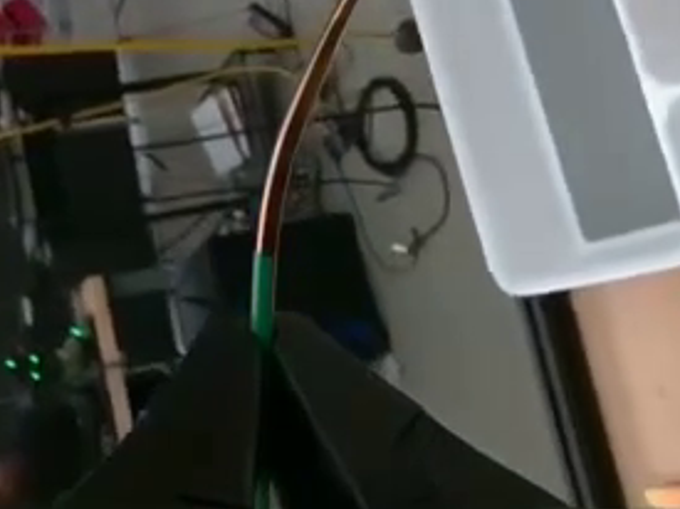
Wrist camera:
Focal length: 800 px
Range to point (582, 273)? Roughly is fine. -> 39cm or so.
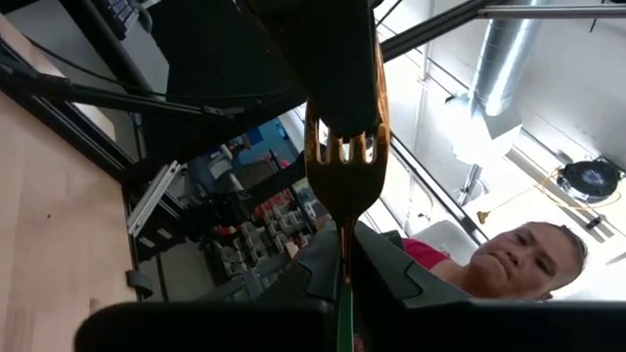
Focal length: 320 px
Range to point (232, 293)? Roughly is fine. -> 203cm or so.
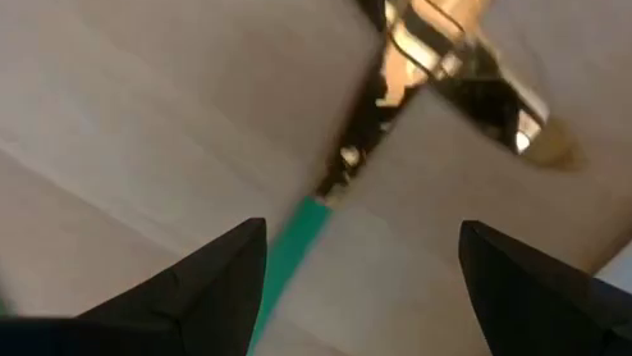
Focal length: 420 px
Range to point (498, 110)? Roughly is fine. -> 12cm or so.
